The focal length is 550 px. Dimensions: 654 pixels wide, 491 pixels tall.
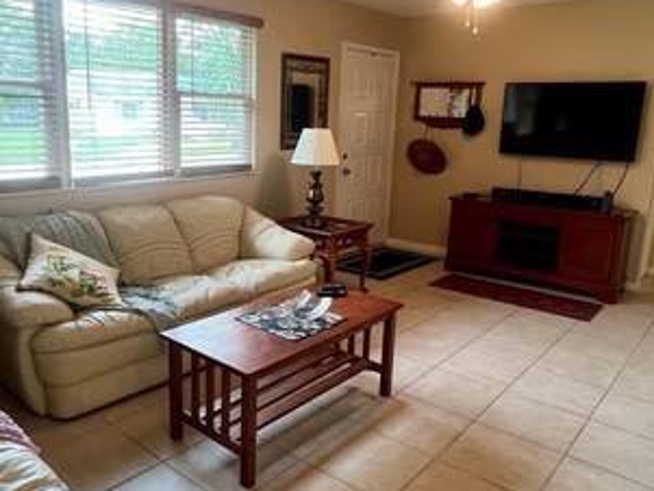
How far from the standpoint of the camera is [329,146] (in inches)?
164

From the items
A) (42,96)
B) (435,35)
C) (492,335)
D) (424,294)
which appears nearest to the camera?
(42,96)

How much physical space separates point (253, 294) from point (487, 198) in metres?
2.86

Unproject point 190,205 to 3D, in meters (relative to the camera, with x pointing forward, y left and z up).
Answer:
(3.66, 0.94, 0.27)

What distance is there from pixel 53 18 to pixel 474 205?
363 centimetres

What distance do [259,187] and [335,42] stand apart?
1.51 m

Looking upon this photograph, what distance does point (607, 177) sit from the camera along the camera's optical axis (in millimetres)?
4799

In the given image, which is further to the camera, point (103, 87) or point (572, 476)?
point (103, 87)

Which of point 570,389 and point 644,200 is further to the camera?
point 644,200

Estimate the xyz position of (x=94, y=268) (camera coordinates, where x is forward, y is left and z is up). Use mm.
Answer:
(2730, 1199, -115)

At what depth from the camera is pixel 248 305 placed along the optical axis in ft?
9.32

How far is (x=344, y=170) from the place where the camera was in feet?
17.4

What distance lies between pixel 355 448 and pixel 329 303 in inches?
26.7

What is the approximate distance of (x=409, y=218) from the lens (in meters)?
5.95

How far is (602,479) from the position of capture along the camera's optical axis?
2.36m

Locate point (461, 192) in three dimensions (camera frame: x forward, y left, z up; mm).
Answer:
(5533, -1273, 524)

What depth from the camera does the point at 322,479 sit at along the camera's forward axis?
2233 mm

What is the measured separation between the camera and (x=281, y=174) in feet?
15.2

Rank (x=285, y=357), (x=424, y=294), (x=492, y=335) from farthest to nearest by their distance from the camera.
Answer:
1. (x=424, y=294)
2. (x=492, y=335)
3. (x=285, y=357)

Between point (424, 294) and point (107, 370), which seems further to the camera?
point (424, 294)

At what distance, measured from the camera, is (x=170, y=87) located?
11.8ft

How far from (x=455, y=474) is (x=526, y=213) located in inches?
117

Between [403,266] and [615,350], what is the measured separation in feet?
6.72
